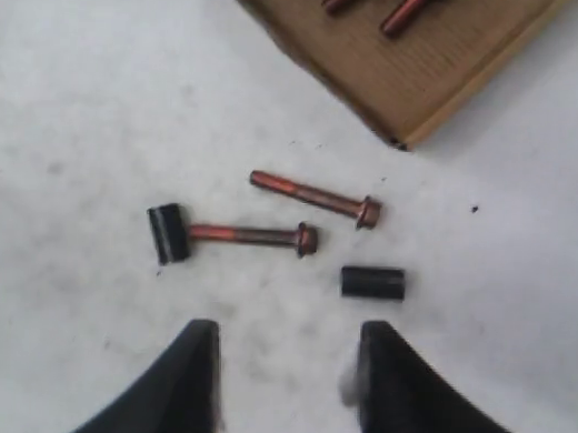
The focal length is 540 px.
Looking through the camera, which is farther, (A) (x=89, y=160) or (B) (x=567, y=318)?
(A) (x=89, y=160)

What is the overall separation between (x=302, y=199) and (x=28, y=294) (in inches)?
7.10

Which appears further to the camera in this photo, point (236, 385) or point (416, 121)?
point (236, 385)

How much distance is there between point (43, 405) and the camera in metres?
0.342

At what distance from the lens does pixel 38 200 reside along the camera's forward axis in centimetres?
33.3

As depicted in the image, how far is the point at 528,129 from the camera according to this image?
289 mm

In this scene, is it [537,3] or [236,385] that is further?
[236,385]

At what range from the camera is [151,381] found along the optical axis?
0.091m

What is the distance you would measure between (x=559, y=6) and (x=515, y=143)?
7.2 cm

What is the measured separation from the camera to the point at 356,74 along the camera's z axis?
29.7 cm

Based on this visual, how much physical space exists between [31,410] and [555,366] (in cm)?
30.8

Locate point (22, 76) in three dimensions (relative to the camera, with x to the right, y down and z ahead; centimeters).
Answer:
(-15.8, -8.4, 32.9)

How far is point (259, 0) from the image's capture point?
30.3 cm

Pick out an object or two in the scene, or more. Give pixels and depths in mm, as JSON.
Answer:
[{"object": "bare bolt", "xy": [314, 197], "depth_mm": 298}, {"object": "loose black sleeve", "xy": [371, 282], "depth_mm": 291}]

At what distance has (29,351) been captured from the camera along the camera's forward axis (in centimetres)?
34.1

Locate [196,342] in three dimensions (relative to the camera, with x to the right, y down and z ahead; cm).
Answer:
(-1.7, 2.4, 10.4)

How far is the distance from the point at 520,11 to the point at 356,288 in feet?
0.547

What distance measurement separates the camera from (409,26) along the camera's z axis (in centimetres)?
29.1
